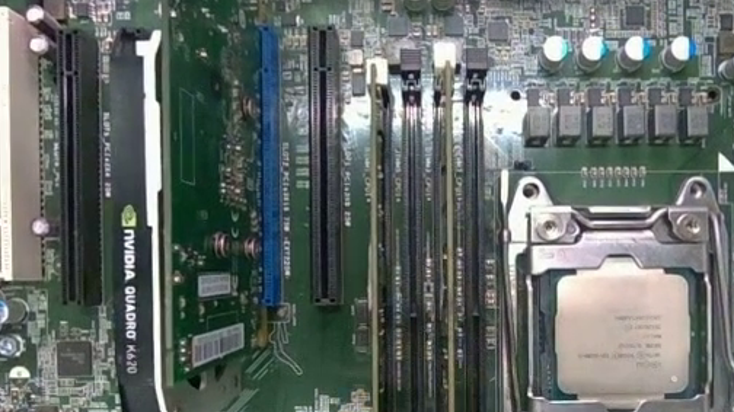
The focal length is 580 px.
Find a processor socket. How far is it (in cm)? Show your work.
Pixel: (619, 337)
Opposite edges: (503, 329), (730, 329)
Span in pixels = 730 - 503 = 227 px
Real span ~ 7.5 cm
Depth = focal length * real span / span in pixels = 580 * 7.5 / 227 = 19.2 cm
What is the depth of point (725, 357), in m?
0.189
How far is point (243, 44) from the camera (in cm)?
16.7
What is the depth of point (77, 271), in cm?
18.6
